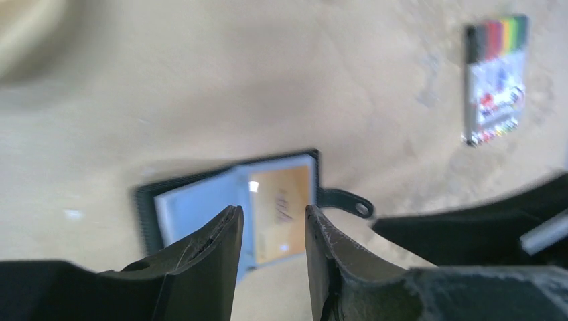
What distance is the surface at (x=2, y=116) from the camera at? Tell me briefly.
In this image, the depth of the surface at (x=2, y=116) is roughly 167 millimetres.
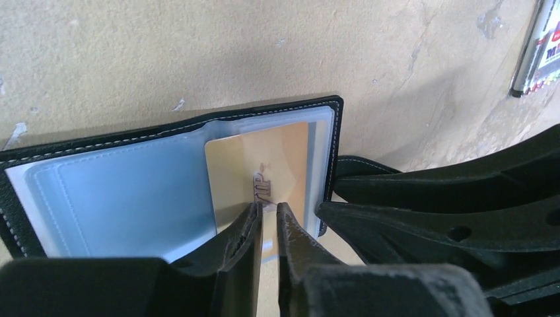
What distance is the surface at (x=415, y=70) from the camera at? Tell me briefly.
In this image, the depth of the surface at (x=415, y=70) is roughly 192 millimetres.
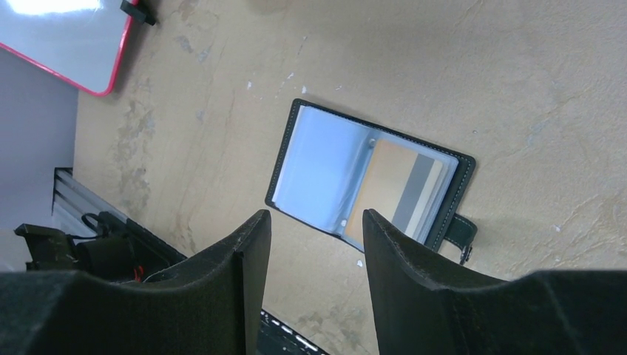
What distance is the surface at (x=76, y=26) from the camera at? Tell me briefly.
In this image, the depth of the surface at (x=76, y=26) is roughly 418 millimetres.
